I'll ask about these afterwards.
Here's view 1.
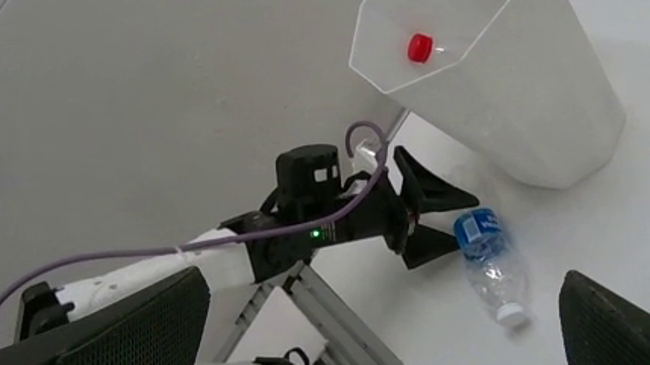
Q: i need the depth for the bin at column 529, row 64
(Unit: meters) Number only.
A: 0.555
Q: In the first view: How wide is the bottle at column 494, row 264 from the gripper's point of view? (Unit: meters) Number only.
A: 0.074
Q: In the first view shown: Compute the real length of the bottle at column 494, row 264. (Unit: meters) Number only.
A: 0.153
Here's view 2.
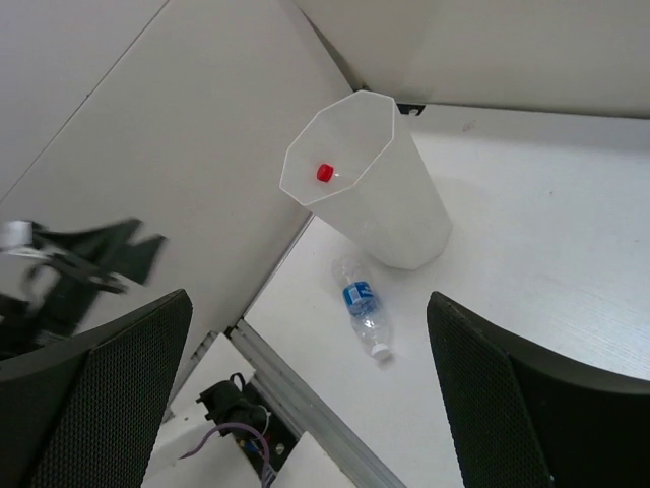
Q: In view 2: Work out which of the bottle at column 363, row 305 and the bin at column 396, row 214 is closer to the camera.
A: bin
